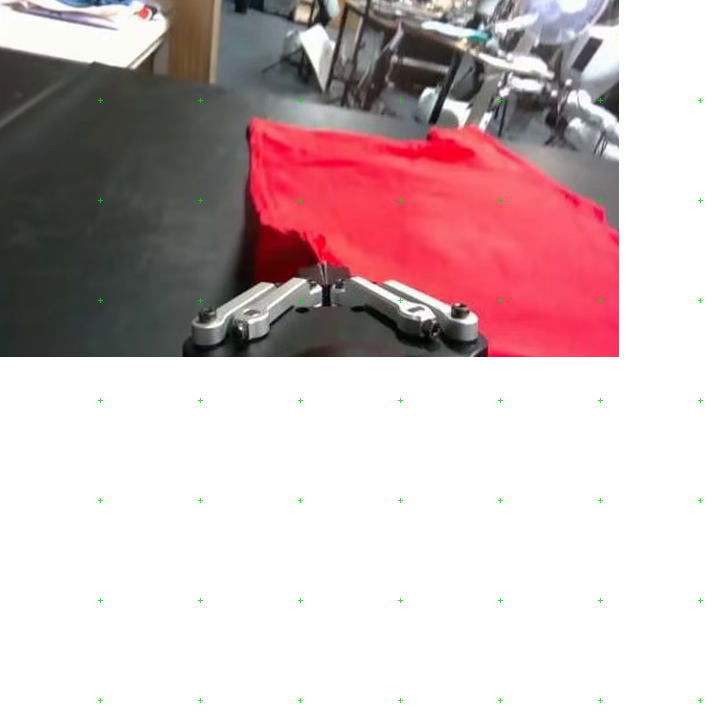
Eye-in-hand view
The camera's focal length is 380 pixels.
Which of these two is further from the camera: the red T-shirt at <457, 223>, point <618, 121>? point <618, 121>
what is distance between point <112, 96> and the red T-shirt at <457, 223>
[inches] around 19.1 in
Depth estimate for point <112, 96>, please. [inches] around 20.8 in
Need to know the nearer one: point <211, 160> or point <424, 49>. point <211, 160>
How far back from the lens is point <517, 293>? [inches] around 14.1 in
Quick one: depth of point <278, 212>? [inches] around 15.0 in
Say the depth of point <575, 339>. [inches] around 12.8 in
